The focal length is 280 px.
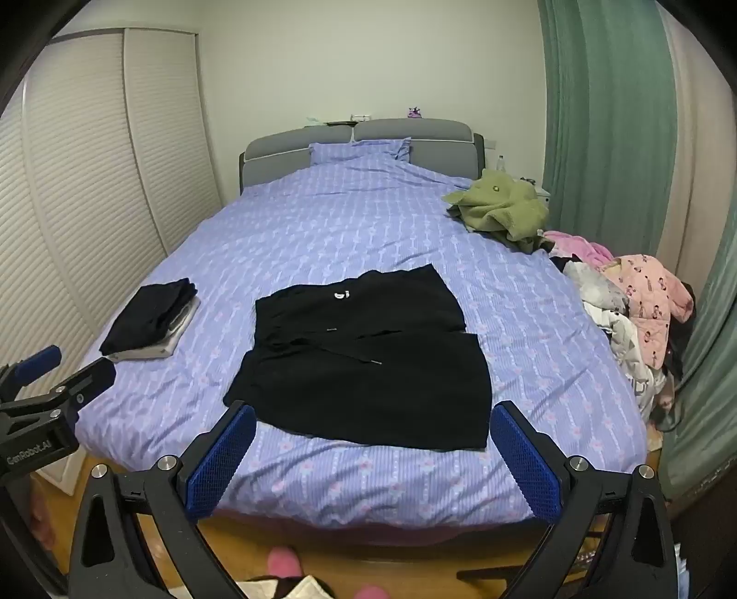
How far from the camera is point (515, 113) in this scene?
1.569m

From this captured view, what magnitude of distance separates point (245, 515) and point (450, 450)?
0.459 m

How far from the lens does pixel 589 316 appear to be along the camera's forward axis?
62.8 cm

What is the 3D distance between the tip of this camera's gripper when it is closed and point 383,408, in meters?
0.378

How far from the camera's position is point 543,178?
1.867 metres

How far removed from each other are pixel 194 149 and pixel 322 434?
2462 mm

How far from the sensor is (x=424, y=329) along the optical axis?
0.604 m

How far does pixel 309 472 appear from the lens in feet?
1.362

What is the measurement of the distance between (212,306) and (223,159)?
2059 mm

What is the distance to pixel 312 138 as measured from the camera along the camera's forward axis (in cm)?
174.9

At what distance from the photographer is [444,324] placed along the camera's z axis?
613 mm

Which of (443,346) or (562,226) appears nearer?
(443,346)

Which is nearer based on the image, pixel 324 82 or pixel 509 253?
pixel 509 253

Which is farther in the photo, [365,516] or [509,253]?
[509,253]

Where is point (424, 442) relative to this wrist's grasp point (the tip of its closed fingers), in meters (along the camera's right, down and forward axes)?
(0.085, 0.176, 0.307)

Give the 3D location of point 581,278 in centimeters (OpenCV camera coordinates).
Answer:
(69.0, -12.0, 74.6)

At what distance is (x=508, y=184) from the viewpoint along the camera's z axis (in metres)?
0.993

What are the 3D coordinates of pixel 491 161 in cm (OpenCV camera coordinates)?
(95.1, -123.2, 189.5)

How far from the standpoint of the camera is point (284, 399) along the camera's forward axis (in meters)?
0.498

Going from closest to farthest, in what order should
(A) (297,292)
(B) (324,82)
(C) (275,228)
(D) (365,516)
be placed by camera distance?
(D) (365,516) < (A) (297,292) < (C) (275,228) < (B) (324,82)

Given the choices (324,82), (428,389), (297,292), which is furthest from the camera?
(324,82)

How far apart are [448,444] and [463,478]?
0.066 meters

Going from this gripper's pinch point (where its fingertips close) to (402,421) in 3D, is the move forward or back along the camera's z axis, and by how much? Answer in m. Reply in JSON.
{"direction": "forward", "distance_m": 0.336}

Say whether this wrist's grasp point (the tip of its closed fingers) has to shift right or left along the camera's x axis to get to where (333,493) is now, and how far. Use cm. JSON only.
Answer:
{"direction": "left", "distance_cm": 6.6}

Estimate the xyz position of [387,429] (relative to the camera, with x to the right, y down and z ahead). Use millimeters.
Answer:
(25, 195, 458)

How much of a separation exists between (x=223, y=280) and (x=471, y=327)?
0.773 metres

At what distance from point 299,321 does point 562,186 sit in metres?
1.973
